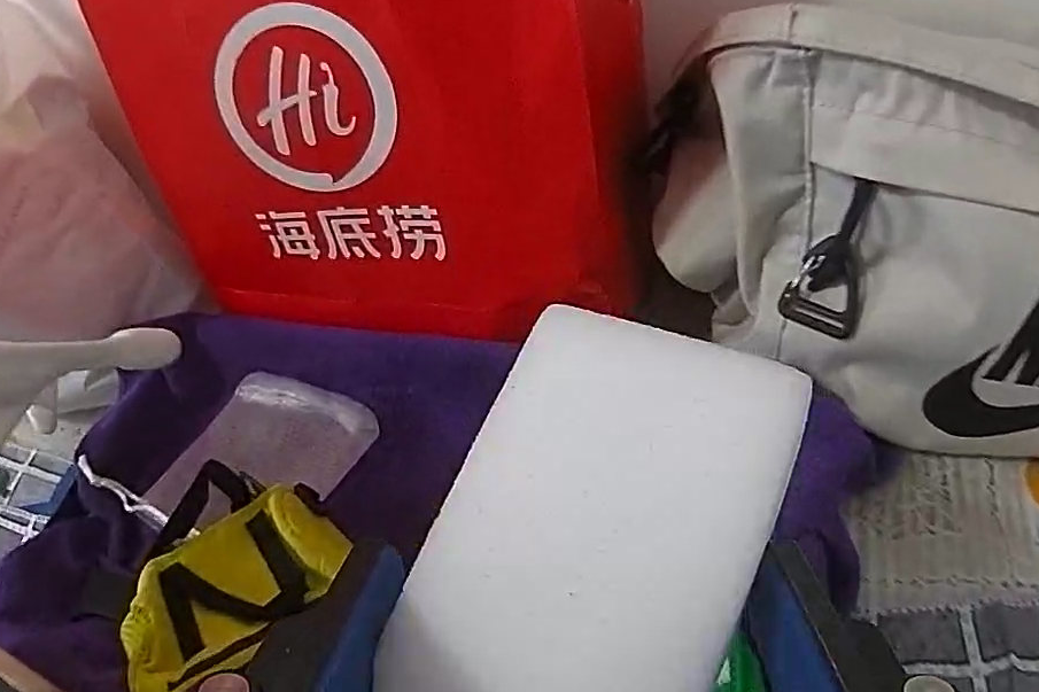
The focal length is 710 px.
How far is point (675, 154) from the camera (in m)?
0.312
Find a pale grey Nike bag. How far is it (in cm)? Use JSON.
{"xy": [1012, 250], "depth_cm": 22.0}
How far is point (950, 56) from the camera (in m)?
0.205
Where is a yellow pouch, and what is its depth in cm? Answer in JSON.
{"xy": [208, 597], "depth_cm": 24.2}
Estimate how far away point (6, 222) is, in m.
0.262
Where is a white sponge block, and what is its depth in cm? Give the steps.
Pixel: (572, 603)
Endpoints: (443, 506), (736, 621)
Size in the image = sqrt((736 - 443)^2 + (621 - 506)^2) = 315 px
Real size: about 4.7 cm
Distance from the camera = focal length * real size / size in the image = 710 * 4.7 / 315 = 10.6 cm
